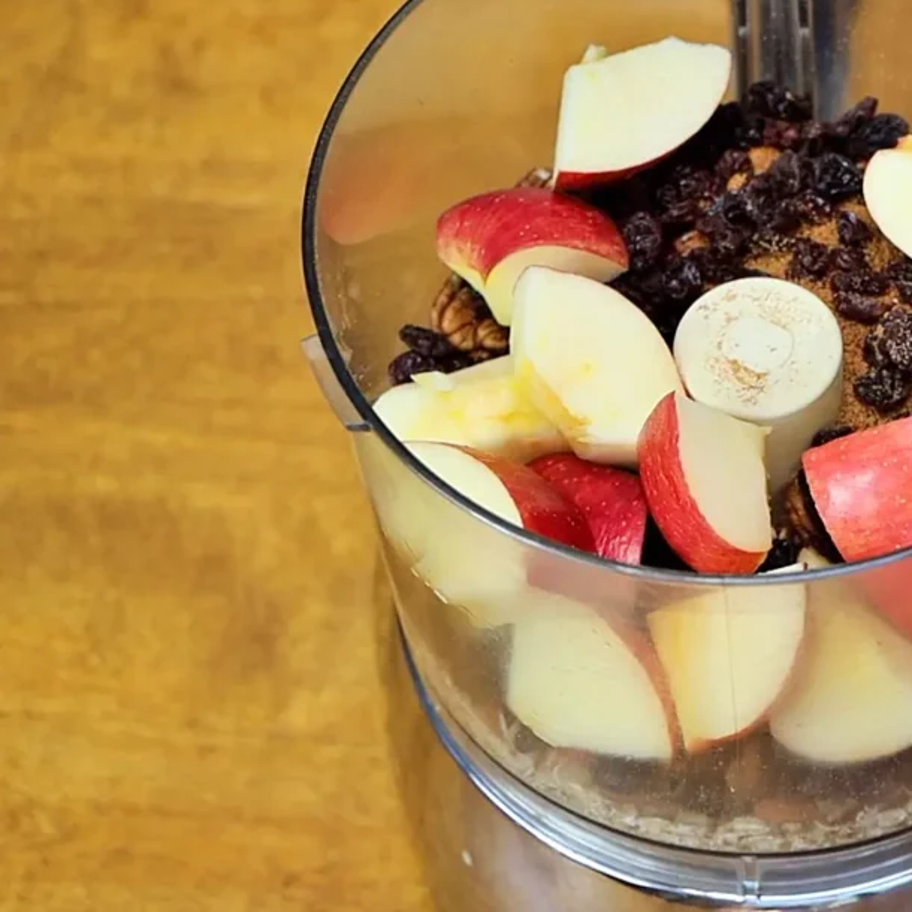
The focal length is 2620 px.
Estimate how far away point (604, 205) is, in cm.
62.0
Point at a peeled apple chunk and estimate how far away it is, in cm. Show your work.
Position in the image: (588, 362)
Endpoints: (531, 268), (637, 461)
Size in pixels = √((637 - 531)² + (461 - 268)²) = 220 px
Actual size ≈ 4.7 cm
Depth = focal length · actual size / size in pixels = 2620 · 4.7 / 220 = 56.0 cm
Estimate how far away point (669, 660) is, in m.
0.51
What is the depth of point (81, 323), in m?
0.65
